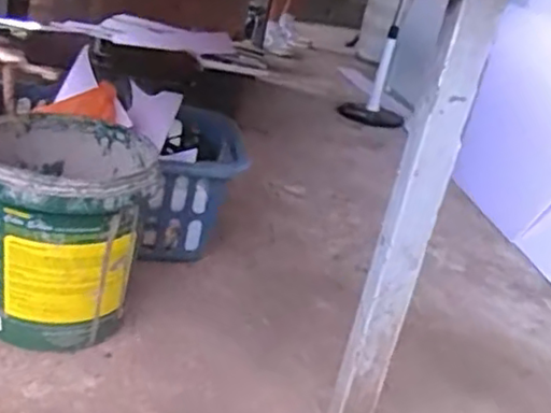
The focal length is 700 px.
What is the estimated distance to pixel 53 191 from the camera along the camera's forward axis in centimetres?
100.1

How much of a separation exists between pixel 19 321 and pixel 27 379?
0.313 ft

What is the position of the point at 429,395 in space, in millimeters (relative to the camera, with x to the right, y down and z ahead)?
(275, 337, 1274)

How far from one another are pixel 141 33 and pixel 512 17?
1.280 metres

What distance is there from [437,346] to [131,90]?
0.869m

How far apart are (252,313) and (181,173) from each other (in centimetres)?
31.2

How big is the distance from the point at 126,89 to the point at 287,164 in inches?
27.74

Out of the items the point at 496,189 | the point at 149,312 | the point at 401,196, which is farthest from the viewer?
the point at 496,189

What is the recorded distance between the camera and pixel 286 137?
7.870 feet

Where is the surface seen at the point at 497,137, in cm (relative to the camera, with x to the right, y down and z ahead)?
(67.0, -21.0, 216.4)

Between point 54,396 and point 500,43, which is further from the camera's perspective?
point 500,43

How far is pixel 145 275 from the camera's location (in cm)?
141.7

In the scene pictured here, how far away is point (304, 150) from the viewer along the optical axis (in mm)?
2348

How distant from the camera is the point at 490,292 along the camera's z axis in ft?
5.573

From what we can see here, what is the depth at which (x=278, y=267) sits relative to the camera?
1.615 metres

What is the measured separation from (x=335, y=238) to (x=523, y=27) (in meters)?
1.136

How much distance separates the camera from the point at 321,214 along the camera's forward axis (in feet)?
6.263

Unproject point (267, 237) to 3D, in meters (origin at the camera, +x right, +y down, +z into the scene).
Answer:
(-0.020, 0.075, 1.731)

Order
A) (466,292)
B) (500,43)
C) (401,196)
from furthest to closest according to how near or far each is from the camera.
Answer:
(500,43), (466,292), (401,196)

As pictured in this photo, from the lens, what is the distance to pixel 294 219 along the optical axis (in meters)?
1.845

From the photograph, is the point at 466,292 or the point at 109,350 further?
the point at 466,292

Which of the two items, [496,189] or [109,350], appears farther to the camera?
[496,189]

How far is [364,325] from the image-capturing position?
978 mm
